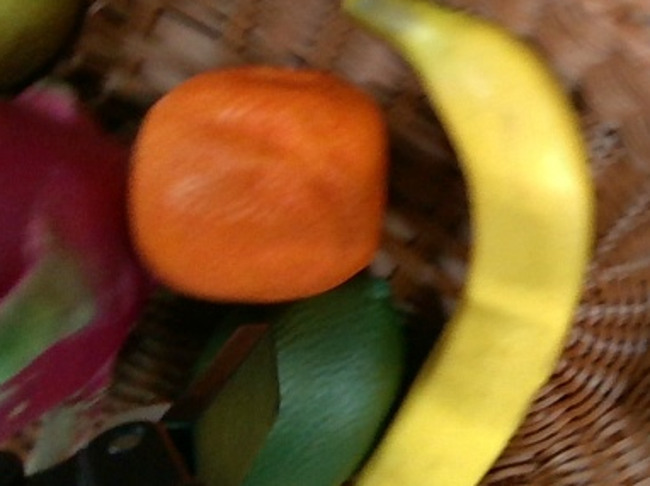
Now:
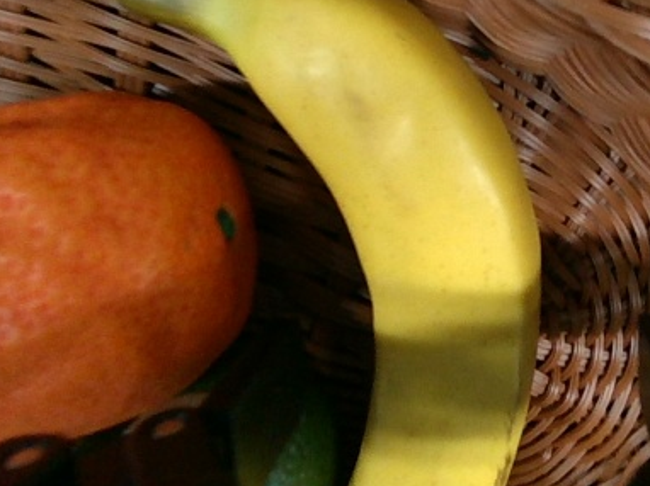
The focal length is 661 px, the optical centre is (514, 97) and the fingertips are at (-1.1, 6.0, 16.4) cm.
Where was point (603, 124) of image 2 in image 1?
[648, 172]
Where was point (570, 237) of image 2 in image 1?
[604, 248]
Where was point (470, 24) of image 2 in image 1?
[581, 84]
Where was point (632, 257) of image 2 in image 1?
[642, 272]
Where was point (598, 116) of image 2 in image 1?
[647, 165]
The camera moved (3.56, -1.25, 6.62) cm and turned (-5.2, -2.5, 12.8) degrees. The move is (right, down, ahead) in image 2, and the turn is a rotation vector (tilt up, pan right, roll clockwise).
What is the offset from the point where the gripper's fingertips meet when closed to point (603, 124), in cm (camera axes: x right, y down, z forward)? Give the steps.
Match in image 1: (648, 172)
Lens distortion: small
Corrected for the turn = (648, 172) rotated by (5.2, 2.5, -12.8) degrees = (684, 78)
Disparity in x = 684 − 603 = 81 px
Pixels from centre = 684 − 514 = 170 px
Depth = (focal length × move right − pixels from centre × move ahead) ÷ disparity = (661 × 3.56 − 170 × 6.62) ÷ 81 = (2353.16 − 1125.4) ÷ 81 = 1227.76 ÷ 81 = 15.2 cm
Right of the camera = (x − centre x) × depth ÷ focal length = (603 − 514) × 15.2 ÷ 661 = 2.0 cm
Down from the camera = (y − centre y) × depth ÷ focal length = (124 − 97) × 15.2 ÷ 661 = 0.6 cm
Offset = (right, down, depth) − fingertips = (2.0, 0.6, 15.2) − (-1.1, 6.0, 16.4) = (3.1, -5.4, -1.2) cm
Is that point where the fingertips would close? no
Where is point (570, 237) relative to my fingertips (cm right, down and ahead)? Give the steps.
Match in image 1: (604, 248)
Lens distortion: small
Corrected for the turn = (604, 248) rotated by (5.2, 2.5, -12.8) degrees = (656, 161)
Disparity in x = 656 − 570 = 86 px
Pixels from centre = 656 − 514 = 142 px
Depth = (focal length × move right − pixels from centre × move ahead) ÷ disparity = (661 × 3.56 − 142 × 6.62) ÷ 86 = (2353.16 − 940.04) ÷ 86 = 1413.12 ÷ 86 = 16.4 cm
Right of the camera = (x − centre x) × depth ÷ focal length = (570 − 514) × 16.4 ÷ 661 = 1.4 cm
Down from the camera = (y − centre y) × depth ÷ focal length = (237 − 97) × 16.4 ÷ 661 = 3.5 cm
Offset = (right, down, depth) − fingertips = (1.4, 3.5, 16.4) − (-1.1, 6.0, 16.4) = (2.5, -2.5, 0.0) cm
Is that point where the fingertips would close? no
